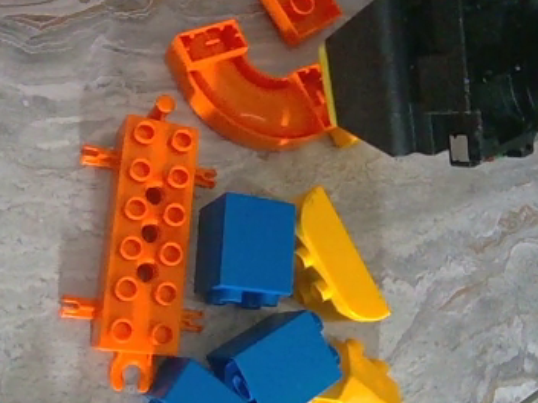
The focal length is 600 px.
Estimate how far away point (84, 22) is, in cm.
26.7
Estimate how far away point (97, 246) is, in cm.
25.2
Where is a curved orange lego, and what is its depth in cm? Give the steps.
Position in the image: (259, 110)
Opposite edges: (169, 47), (328, 130)
Apparent size = √((328 - 169)² + (130 - 47)²) = 179 px
Actual size ≈ 8.2 cm
Depth = focal length × actual size / apparent size = 600 × 8.2 / 179 = 27.5 cm
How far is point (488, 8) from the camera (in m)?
0.186
